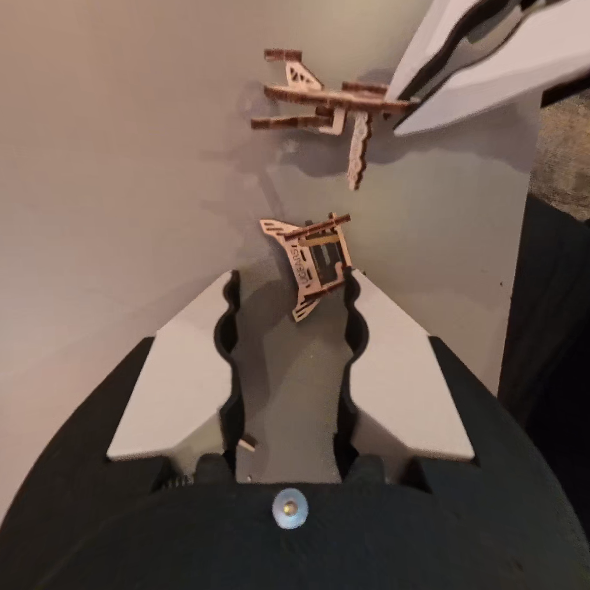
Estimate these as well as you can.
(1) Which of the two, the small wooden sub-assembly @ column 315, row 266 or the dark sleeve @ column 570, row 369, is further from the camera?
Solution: the dark sleeve
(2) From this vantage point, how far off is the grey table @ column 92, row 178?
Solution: 12.8cm
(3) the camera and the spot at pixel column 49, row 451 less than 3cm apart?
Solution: no
